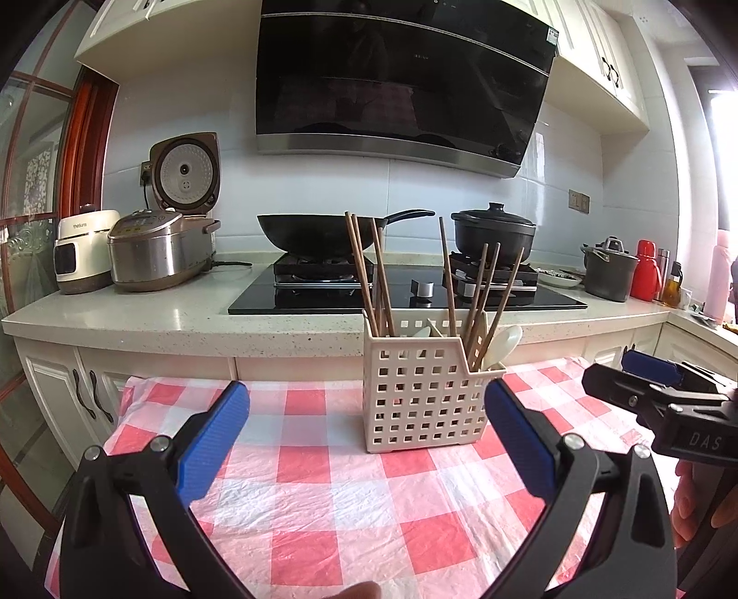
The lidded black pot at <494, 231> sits 63.2 cm from the camera.
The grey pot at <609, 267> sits 65.4 cm from the camera.
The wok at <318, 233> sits 54.9 cm from the camera.
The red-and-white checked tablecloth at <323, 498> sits 22.6 cm from the camera.
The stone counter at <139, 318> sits 38.3 cm from the camera.
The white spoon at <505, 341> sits 28.8 cm from the camera.
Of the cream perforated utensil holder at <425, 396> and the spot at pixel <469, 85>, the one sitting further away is the spot at pixel <469, 85>.
